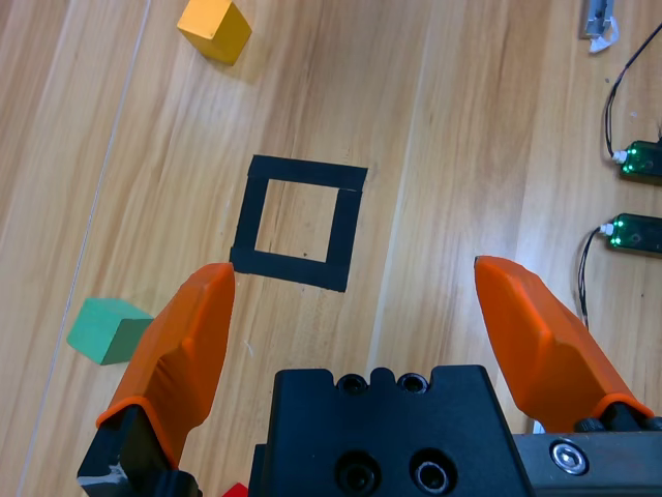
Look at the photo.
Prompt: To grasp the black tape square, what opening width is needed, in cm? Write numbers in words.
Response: Ten centimetres

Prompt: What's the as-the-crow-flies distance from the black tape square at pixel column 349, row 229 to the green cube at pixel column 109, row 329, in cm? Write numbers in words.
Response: Twenty centimetres

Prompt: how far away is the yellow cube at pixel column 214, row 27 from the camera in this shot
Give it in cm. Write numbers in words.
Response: Thirty-four centimetres

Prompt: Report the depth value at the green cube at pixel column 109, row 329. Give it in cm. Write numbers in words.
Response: Thirty-two centimetres

